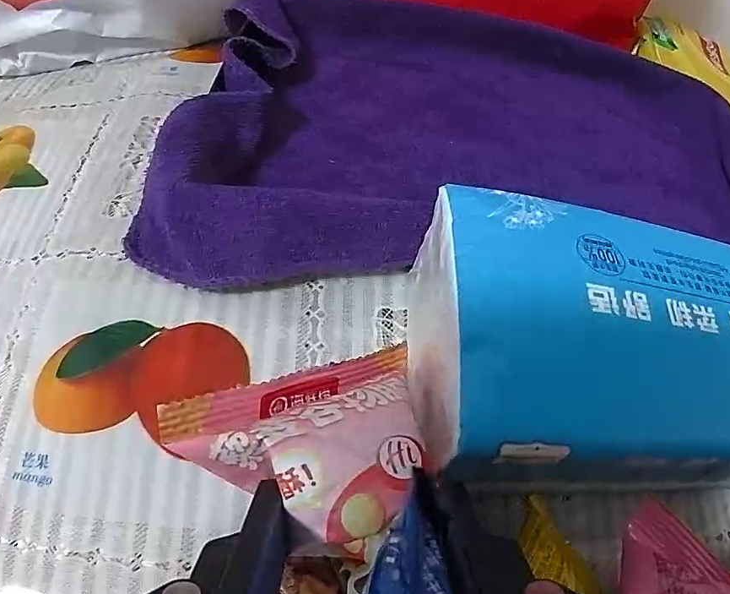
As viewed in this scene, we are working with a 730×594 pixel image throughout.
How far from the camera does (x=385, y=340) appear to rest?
190mm

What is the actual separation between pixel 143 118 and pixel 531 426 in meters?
0.252

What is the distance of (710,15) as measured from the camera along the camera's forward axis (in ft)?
1.262

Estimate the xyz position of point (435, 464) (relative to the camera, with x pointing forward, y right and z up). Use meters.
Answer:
(0.129, 0.018, -0.043)

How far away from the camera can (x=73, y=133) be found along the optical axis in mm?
250

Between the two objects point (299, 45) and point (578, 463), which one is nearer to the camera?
point (578, 463)

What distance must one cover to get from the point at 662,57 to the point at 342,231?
0.323 meters

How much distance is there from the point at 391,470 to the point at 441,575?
32 millimetres

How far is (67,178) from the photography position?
22.8cm

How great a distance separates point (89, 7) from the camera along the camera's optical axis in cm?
25.9

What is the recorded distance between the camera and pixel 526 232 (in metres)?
0.145

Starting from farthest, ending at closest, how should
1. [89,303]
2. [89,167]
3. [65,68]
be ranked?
[65,68] → [89,167] → [89,303]

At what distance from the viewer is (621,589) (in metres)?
0.119

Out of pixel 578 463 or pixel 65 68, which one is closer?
pixel 578 463

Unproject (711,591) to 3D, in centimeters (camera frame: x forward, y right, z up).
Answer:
(10.5, 10.0, -7.9)

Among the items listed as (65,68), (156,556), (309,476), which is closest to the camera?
(309,476)

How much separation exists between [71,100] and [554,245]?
28.9cm

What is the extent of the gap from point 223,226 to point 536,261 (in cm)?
10.5

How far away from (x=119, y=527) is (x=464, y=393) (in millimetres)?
114

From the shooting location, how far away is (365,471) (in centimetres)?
11.5

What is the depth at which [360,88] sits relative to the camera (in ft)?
0.937

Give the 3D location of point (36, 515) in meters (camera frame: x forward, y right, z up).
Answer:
(0.136, -0.110, -0.069)
